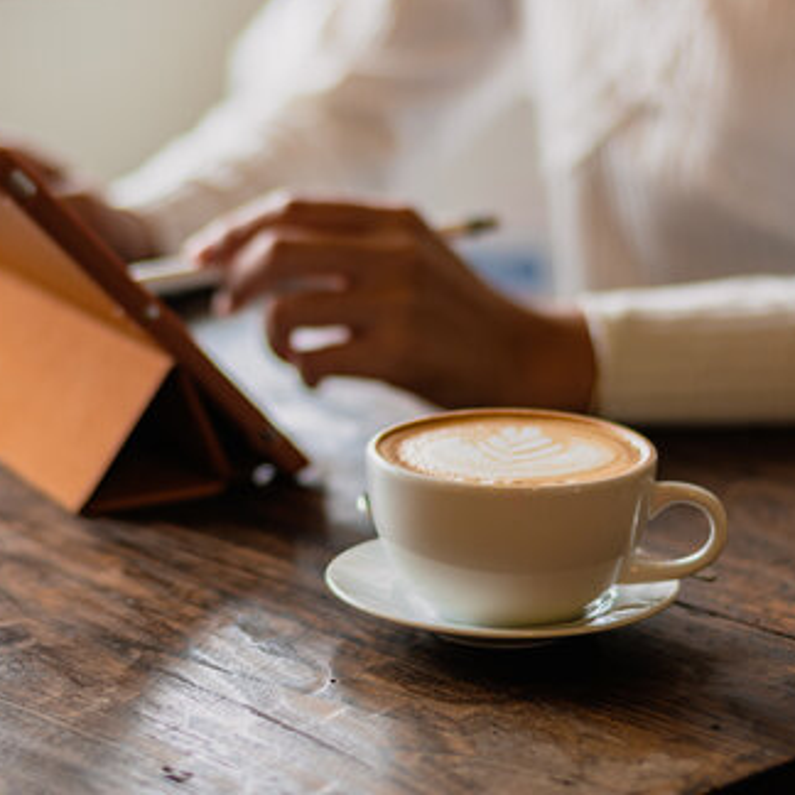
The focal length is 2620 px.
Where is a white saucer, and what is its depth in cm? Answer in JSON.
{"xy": [413, 612], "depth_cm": 91.8}
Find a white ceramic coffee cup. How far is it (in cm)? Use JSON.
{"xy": [528, 533], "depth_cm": 88.3}
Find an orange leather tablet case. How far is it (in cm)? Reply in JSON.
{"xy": [38, 322], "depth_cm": 112.9}
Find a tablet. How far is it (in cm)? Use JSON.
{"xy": [20, 229], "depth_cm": 106.7}
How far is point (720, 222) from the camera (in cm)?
151.9
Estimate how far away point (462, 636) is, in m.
0.904
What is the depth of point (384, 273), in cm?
118.0
